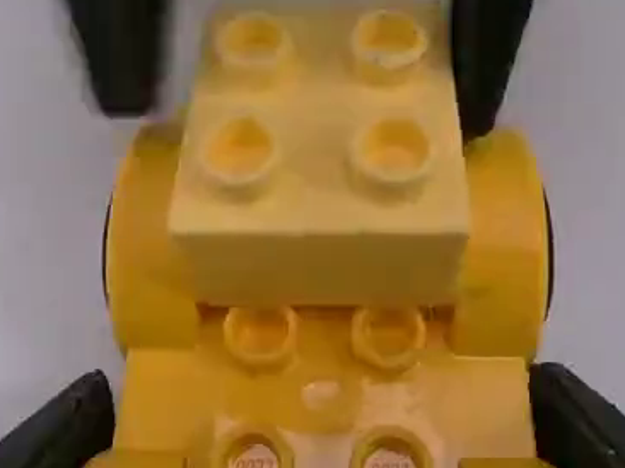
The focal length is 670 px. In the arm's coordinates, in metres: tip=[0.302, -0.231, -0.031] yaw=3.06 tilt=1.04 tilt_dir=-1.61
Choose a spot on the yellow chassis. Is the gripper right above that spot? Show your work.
Yellow chassis: pixel (321, 405)
Where the gripper would land: (322, 405)
Gap right in the picture ≈ 0.001 m
Gap up in the picture ≈ -0.003 m
Picture right, in the arm's axes = (cos(yaw), sin(yaw)) = (cos(3.06), sin(3.06)) = (-0.997, 0.082)
Picture up, in the arm's axes = (-sin(yaw), cos(yaw)) = (-0.082, -0.997)
Move = gap right · picture right + gap up · picture up = 0.001 · (-0.997, 0.082) + (-0.003) · (-0.082, -0.997) = (-0.001, 0.003) m
Goal = tip + move = (0.302, -0.231) + (-0.001, 0.003) = (0.301, -0.228) m
Length of the move = √((-0.001)² + 0.003²) = 0.003 m
Lined up (within 0.02 m)? 0.003 < 0.02, so yes
